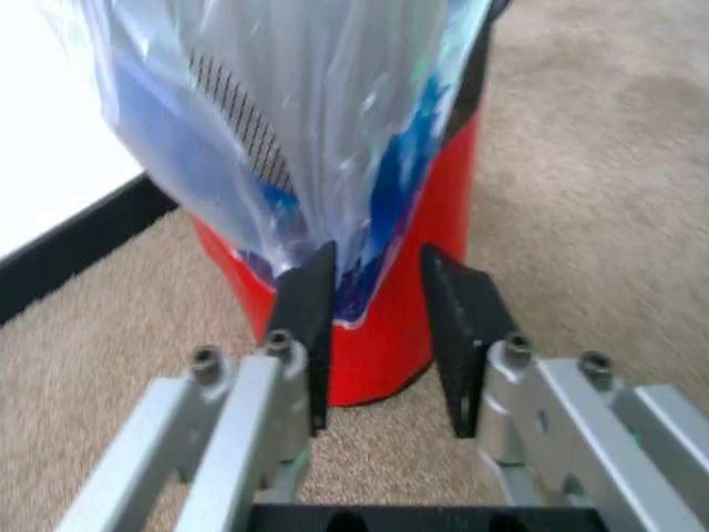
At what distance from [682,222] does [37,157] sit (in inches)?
24.32

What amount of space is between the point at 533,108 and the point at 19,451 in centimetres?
60.5

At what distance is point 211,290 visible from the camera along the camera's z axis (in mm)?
367

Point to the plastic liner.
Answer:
(332, 123)

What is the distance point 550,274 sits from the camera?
0.310 metres

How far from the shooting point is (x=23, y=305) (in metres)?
0.385

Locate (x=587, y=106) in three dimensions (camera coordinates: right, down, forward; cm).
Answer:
(29.7, -15.5, 44.8)

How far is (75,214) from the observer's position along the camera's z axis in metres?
0.393

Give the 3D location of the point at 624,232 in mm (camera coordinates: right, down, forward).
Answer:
(247, -26, 323)

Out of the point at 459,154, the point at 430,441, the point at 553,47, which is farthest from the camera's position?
the point at 553,47

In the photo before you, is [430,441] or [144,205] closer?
[430,441]

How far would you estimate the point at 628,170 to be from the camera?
1.213ft

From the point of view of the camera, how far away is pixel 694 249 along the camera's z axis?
0.984ft

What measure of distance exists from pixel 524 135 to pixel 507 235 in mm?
146

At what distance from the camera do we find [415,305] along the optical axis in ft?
0.730

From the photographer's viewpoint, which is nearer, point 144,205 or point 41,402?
point 41,402

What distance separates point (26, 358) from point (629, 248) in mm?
573

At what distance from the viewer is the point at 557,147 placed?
411 millimetres
